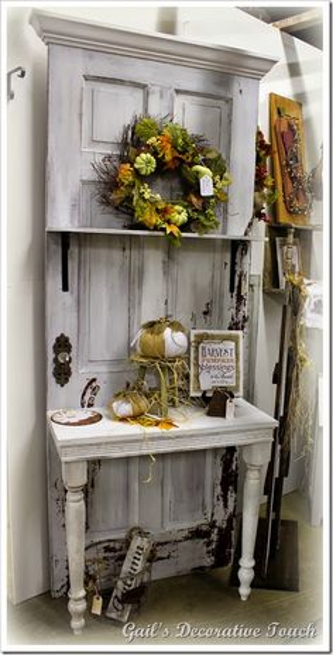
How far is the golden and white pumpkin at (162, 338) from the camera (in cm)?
205.9
